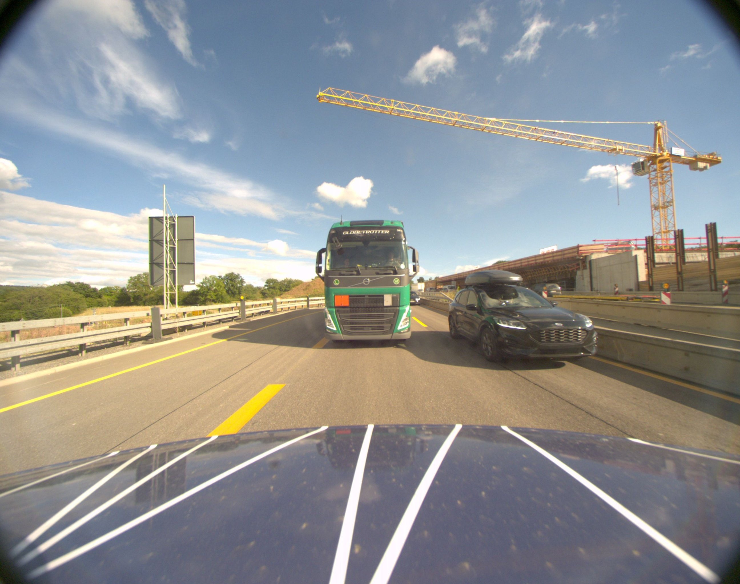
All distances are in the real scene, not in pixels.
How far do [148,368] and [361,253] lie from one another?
638 cm

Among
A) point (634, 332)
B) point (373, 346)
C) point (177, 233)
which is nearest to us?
point (373, 346)

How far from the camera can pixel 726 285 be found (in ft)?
50.3

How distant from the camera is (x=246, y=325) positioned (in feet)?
47.9

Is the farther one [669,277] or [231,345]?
[669,277]

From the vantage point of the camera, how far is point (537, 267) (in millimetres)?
40254

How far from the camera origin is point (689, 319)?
755cm

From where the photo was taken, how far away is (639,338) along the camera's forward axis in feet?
25.9

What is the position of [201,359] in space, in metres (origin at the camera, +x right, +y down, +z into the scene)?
(-4.65, 1.77, 7.10)

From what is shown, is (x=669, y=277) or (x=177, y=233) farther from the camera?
(x=669, y=277)

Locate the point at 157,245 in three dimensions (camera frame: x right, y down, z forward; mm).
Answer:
(-9239, -2148, 11200)

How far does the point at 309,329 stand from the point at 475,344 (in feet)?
26.6

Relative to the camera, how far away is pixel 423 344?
815 cm

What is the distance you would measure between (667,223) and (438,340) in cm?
6630

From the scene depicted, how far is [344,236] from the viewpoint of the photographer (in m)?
7.08

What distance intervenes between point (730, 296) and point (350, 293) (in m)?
23.3

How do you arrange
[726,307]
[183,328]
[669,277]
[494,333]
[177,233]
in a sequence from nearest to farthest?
1. [494,333]
2. [183,328]
3. [177,233]
4. [726,307]
5. [669,277]

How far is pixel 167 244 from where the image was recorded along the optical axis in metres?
11.1

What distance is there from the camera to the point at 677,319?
7.91 metres

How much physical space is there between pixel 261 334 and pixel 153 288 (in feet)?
16.8

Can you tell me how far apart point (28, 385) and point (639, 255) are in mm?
38873

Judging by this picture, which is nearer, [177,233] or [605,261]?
[177,233]

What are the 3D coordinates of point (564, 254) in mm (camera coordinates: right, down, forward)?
(24214, -5074, 32577)
